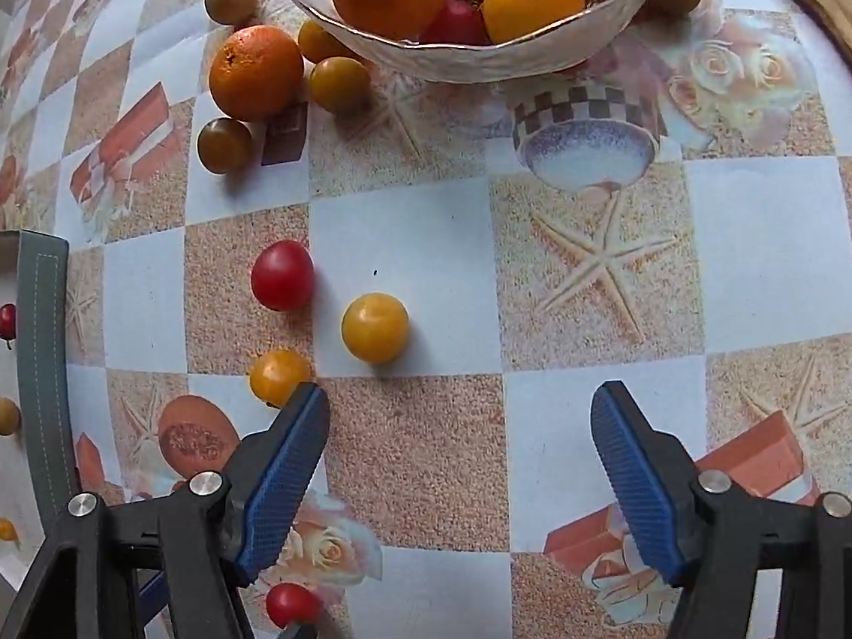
How wide is the yellow cherry tomato near column 376, row 320 where the fingers would close on it? Reply in plain English.
Answer: The yellow cherry tomato near column 376, row 320: about 0.02 m.
Estimate the camera's range to the yellow cherry tomato near column 376, row 320. Reply in plain English.
Answer: Approximately 0.14 m.
